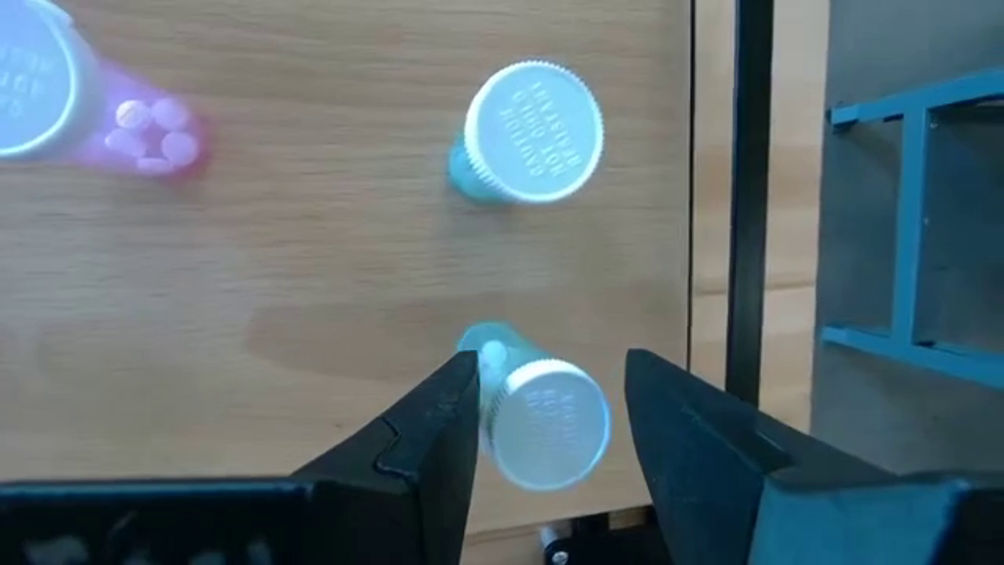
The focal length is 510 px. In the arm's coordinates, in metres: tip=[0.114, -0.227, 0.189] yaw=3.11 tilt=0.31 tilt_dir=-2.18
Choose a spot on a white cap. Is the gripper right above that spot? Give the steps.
White cap: pixel (545, 424)
Going straight down, the gripper lands at: (561, 369)
Error right in the picture: about -0.006 m
Error up in the picture: about -0.008 m
Picture right, in the arm's axes = (cos(yaw), sin(yaw)) = (cos(3.11), sin(3.11)) = (-1.000, 0.032)
Picture up, in the arm's axes = (-sin(yaw), cos(yaw)) = (-0.032, -1.000)
Move = error right * picture right + error up * picture up = -0.006 * (-1.000, 0.032) + (-0.008) * (-0.032, -1.000) = (0.006, 0.008) m
Target = tip + move = (0.114, -0.227) + (0.006, 0.008) = (0.120, -0.219) m
Length of the move = sqrt(0.006^2 + 0.008^2) = 0.010 m
Lined up (within 0.02 m)? 0.010 < 0.02, so yes
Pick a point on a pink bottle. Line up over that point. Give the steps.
Pink bottle: pixel (88, 116)
Going straight down, the gripper lands at: (561, 369)
Error right in the picture: about -0.084 m
Error up in the picture: about 0.048 m
Picture right, in the arm's axes = (cos(yaw), sin(yaw)) = (cos(3.11), sin(3.11)) = (-1.000, 0.032)
Picture up, in the arm's axes = (-sin(yaw), cos(yaw)) = (-0.032, -1.000)
Move = error right * picture right + error up * picture up = -0.084 * (-1.000, 0.032) + 0.048 * (-0.032, -1.000) = (0.082, -0.051) m
Target = tip + move = (0.114, -0.227) + (0.082, -0.051) = (0.196, -0.278) m
Length of the move = sqrt(0.082^2 + (-0.051)^2) = 0.097 m
Lined up before the move (within 0.02 m)? 0.097 >= 0.02, so no
